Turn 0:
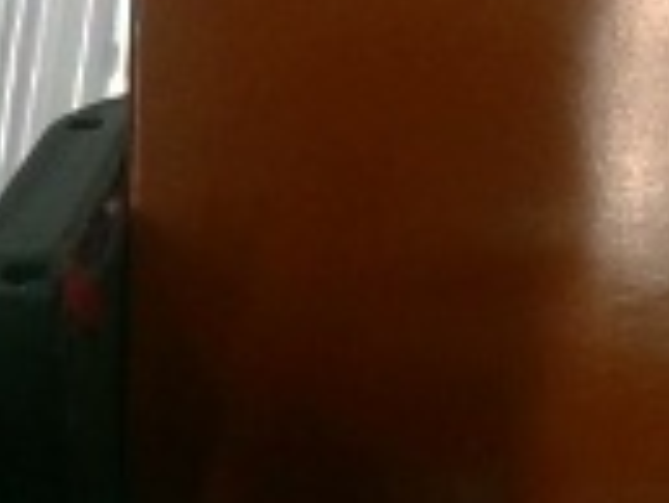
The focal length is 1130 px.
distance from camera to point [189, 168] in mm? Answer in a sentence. Seen from the camera, point [189, 168] lies at a depth of 83 mm.
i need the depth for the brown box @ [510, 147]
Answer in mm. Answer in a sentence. The distance from the camera to the brown box @ [510, 147] is 78 mm.
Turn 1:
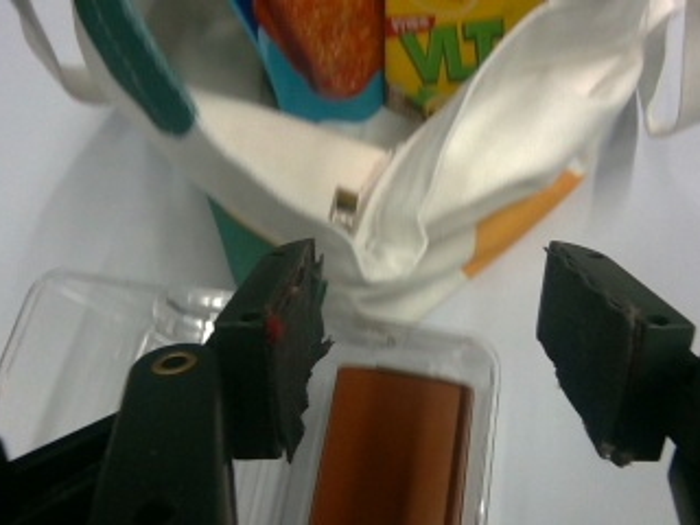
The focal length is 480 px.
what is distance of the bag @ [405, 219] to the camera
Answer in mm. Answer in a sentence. As far as I can tell, the bag @ [405, 219] is 150 mm from the camera.
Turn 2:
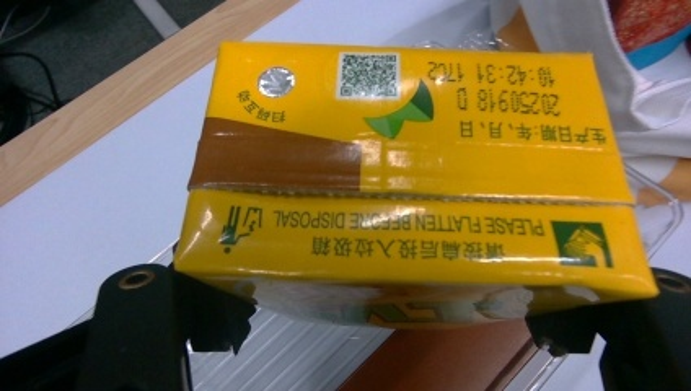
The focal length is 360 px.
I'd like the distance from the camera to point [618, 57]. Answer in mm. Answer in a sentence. Point [618, 57] sits 152 mm from the camera.
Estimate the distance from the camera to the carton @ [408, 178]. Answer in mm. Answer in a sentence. Measured from the camera, the carton @ [408, 178] is 67 mm away.
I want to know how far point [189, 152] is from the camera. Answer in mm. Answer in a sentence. Point [189, 152] has a depth from the camera of 295 mm.
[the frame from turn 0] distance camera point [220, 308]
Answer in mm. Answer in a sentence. As far as I can tell, point [220, 308] is 83 mm from the camera.
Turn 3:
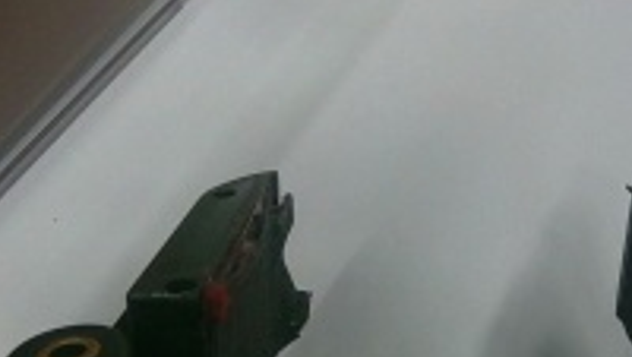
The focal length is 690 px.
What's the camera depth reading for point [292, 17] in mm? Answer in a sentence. From the viewpoint of this photo, point [292, 17] is 155 mm away.
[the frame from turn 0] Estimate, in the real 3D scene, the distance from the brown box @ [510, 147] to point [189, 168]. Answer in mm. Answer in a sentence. As the crow flies, the brown box @ [510, 147] to point [189, 168] is 24 mm.
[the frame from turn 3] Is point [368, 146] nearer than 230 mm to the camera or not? yes
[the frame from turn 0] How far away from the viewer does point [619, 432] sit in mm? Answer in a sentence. The distance from the camera to point [619, 432] is 80 mm.
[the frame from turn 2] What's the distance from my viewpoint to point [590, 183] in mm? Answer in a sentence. The range from the camera to point [590, 183] is 66 mm.
